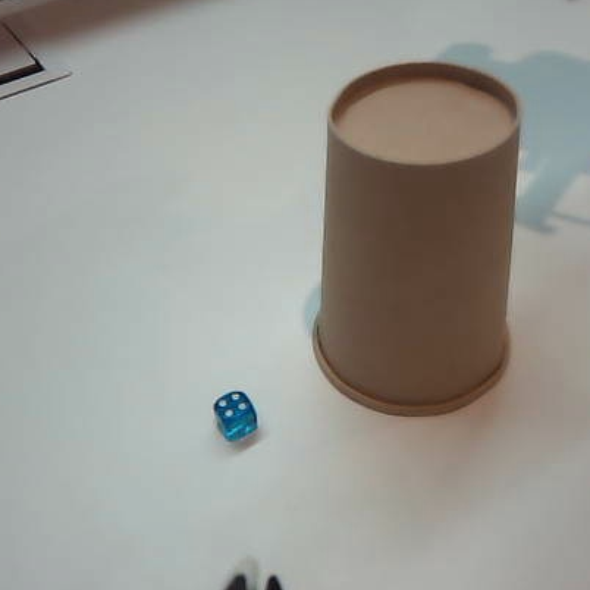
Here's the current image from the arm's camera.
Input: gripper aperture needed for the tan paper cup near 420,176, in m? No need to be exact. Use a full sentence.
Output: The real-world width of the tan paper cup near 420,176 is close to 0.06 m.
